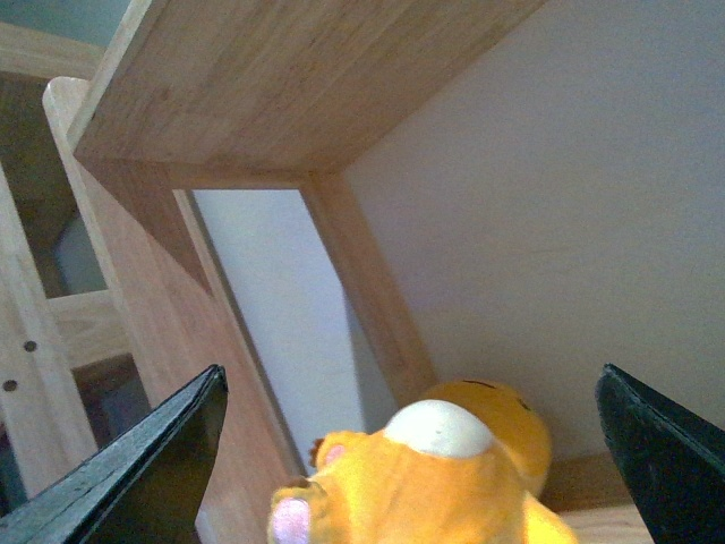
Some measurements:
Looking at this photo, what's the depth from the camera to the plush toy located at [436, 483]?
It's about 23.6 cm away.
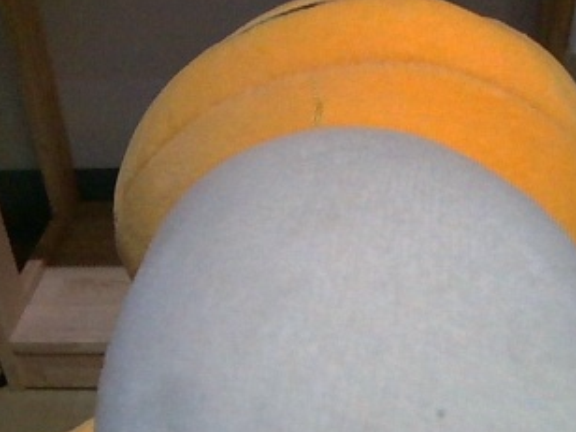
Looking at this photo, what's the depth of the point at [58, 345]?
It's about 80.9 cm away.
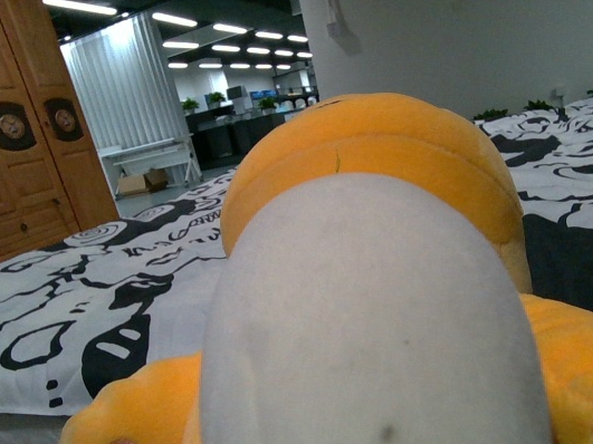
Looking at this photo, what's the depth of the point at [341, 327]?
It's about 8.0 cm away.
